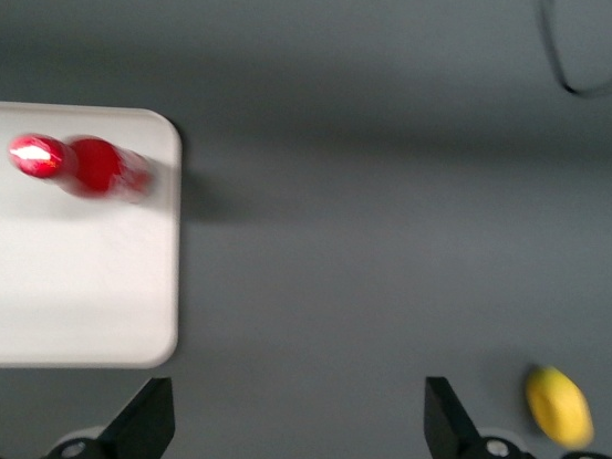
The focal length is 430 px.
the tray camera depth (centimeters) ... 45.6
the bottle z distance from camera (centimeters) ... 31.7
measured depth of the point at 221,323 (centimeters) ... 47.0
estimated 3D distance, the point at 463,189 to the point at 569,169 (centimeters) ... 13.6
